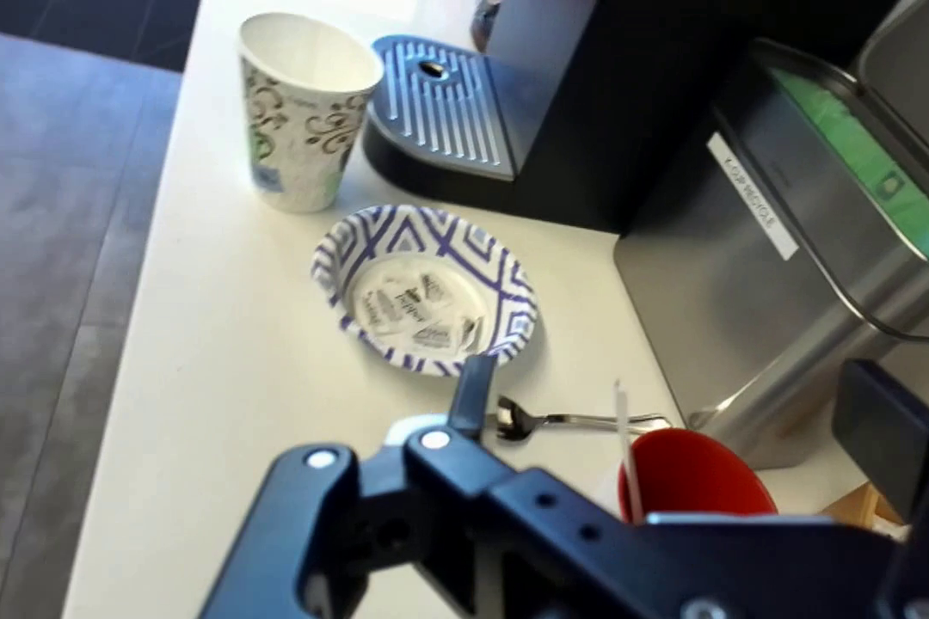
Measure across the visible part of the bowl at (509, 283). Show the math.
Physical size ≈ 14.9 cm
Opposite edges: (336, 224), (517, 355)
Size in pixels = √((517 - 336)² + (355 - 224)²) = 223 px
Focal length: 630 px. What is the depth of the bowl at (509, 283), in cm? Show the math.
Depth = focal length × physical size / size in pixels = 630 × 14.9 / 223 = 42.1 cm
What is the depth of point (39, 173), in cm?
138.7
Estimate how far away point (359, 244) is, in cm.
43.5
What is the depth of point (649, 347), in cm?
52.4
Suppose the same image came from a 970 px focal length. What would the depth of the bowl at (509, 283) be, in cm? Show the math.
Depth = focal length × physical size / size in pixels = 970 × 14.9 / 223 = 64.8 cm
